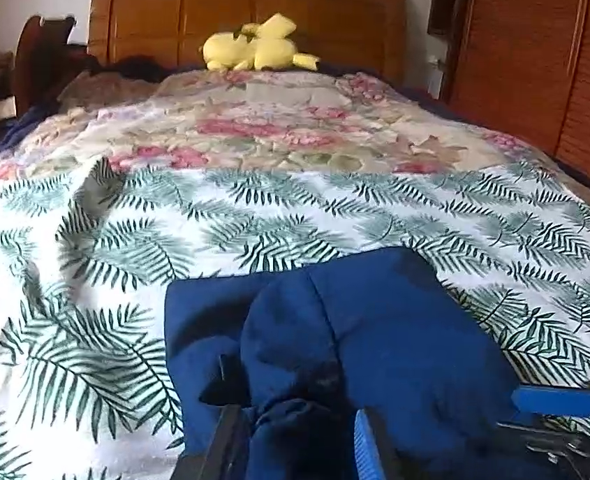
pixel <503, 207> range from camera ... 0.723 m
more distant of pixel <307, 45> / pixel <158, 202> ... Pixel <307, 45>
pixel <49, 124> depth estimate ... 1.058 m
camera range to pixel <112, 472> ... 0.212 m
